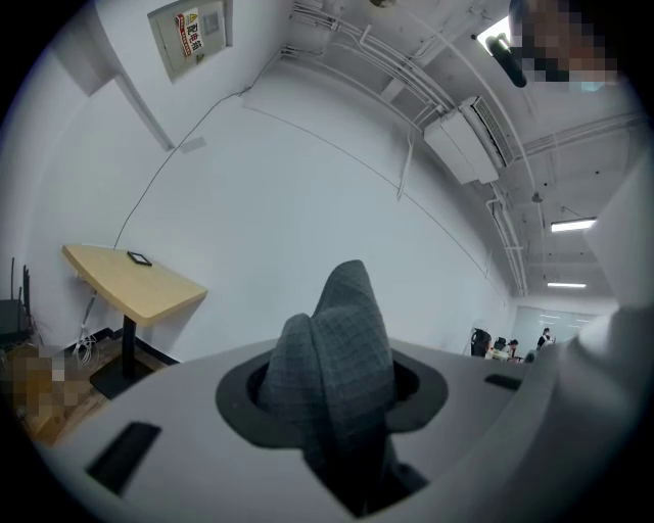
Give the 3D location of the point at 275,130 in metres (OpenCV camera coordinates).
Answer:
(-0.369, -0.933, 0.865)

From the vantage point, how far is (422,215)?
135.1 centimetres

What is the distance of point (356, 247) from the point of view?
3.565 ft

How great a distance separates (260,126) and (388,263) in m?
1.420

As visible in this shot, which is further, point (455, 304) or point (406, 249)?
point (455, 304)

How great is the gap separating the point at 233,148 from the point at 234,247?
0.663 metres

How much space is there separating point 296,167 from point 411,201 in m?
1.063

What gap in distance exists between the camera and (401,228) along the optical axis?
124.2 centimetres

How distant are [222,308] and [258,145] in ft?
3.515

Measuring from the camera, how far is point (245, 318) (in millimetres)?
837

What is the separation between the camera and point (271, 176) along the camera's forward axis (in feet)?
2.873

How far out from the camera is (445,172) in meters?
1.563

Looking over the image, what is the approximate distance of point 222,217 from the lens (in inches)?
30.82

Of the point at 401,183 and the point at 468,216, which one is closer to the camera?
the point at 401,183

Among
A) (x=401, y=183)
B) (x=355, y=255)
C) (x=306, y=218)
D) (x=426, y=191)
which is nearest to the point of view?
(x=306, y=218)

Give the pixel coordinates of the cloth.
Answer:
(342,342)

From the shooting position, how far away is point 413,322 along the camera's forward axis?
52.15 inches

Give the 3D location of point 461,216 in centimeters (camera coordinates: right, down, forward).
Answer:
(183.8, -62.6, 167.9)
